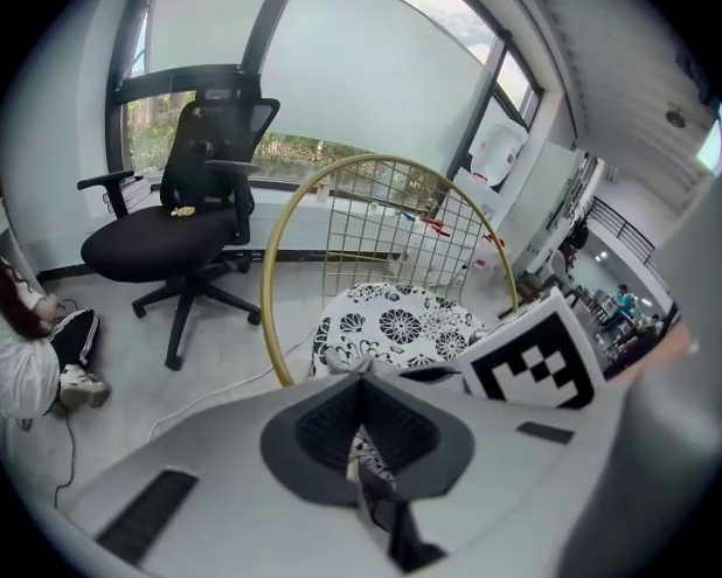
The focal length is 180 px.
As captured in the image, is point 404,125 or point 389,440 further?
point 404,125

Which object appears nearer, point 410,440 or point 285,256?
point 410,440

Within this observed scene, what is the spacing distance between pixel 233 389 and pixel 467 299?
67.64 inches

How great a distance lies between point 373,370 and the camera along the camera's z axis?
0.186 m

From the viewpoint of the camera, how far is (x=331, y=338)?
0.243 meters

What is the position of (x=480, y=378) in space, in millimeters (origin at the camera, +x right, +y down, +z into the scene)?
(63, 48, 77)

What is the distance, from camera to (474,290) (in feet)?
5.225

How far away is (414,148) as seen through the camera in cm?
118.3

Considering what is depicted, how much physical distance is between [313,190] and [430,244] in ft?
2.854

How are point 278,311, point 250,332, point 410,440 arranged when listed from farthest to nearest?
point 278,311, point 250,332, point 410,440

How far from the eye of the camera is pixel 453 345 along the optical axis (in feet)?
1.177

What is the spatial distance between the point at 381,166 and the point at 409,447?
1.577 m

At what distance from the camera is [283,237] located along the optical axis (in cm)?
98.6

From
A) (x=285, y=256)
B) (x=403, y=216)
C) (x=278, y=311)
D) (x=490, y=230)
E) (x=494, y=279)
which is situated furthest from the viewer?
(x=494, y=279)

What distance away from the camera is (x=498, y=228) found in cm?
177.1

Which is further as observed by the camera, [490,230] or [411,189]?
[411,189]

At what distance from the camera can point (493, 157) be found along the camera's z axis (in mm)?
781

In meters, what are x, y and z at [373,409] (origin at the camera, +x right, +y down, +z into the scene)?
(0.007, 0.070, 0.091)

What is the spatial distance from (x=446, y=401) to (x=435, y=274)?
129.0 centimetres

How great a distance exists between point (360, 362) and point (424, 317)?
26.3cm

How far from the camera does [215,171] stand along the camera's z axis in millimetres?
273

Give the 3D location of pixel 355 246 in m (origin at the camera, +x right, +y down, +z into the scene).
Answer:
(-0.038, -0.301, 1.237)

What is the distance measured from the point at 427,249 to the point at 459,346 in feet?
2.633
